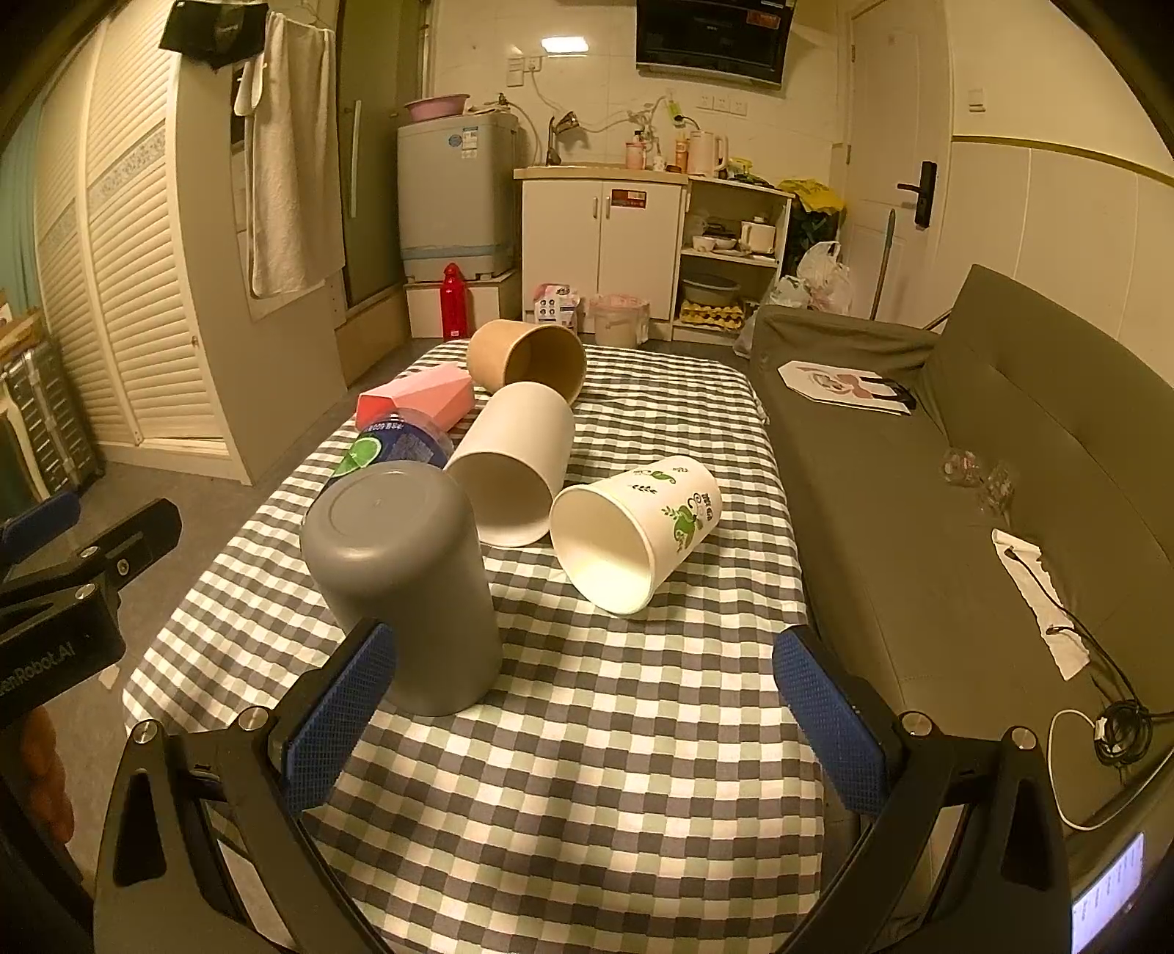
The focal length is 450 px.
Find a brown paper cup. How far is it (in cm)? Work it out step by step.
Pixel: (529, 360)
Edge pixels: (466, 351), (585, 367)
Size in pixels = sqrt((585 - 466)^2 + (367 - 351)^2) = 120 px
True size ≈ 11.3 cm
Distance from the camera = focal length * true size / size in pixels = 450 * 11.3 / 120 = 42.4 cm
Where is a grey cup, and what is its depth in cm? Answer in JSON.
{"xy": [402, 588], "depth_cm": 13.7}
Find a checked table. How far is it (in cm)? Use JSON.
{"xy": [602, 734], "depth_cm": 18.4}
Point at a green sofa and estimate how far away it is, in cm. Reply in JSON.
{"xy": [880, 526], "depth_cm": 60.4}
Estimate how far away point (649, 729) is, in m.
0.185
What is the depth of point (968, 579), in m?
0.506
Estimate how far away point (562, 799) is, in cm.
15.9
